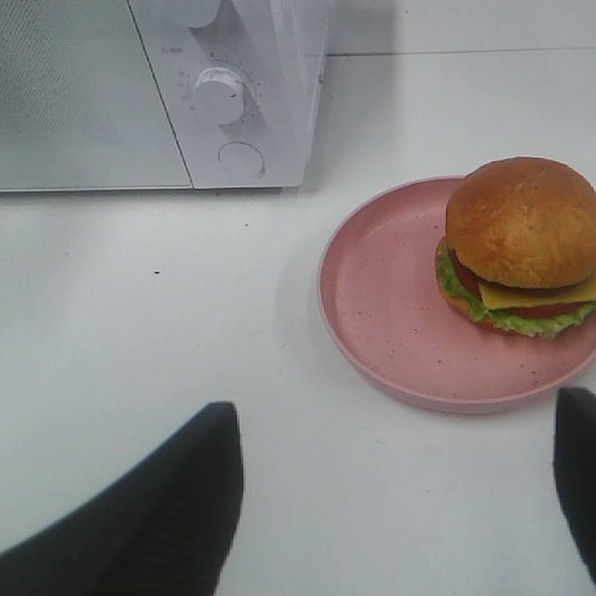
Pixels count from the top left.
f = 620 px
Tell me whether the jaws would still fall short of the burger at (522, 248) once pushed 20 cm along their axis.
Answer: yes
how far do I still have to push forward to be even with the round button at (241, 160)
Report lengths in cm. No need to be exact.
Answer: 40 cm.
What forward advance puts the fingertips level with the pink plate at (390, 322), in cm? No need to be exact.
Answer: 31 cm or so.
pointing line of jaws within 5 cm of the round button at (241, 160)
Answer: no
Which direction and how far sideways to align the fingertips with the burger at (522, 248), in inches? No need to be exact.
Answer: Roughly 3 in right for the burger at (522, 248).
